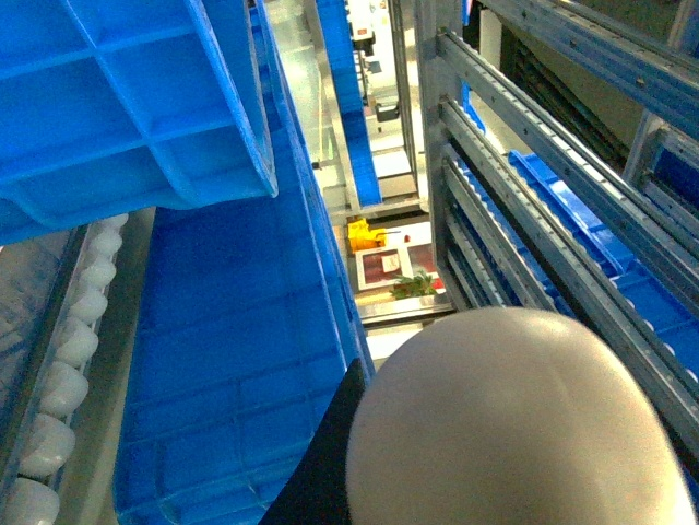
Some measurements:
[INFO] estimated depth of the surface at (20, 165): 13.2 centimetres
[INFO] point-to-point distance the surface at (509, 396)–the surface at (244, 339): 30.4 centimetres
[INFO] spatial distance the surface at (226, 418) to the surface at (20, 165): 21.9 centimetres
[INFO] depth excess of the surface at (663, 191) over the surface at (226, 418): 69.7 centimetres
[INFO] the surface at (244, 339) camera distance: 34.6 centimetres
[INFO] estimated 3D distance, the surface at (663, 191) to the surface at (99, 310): 113.7 centimetres
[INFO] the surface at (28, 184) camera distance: 14.1 centimetres
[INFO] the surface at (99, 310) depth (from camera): 33.7 centimetres
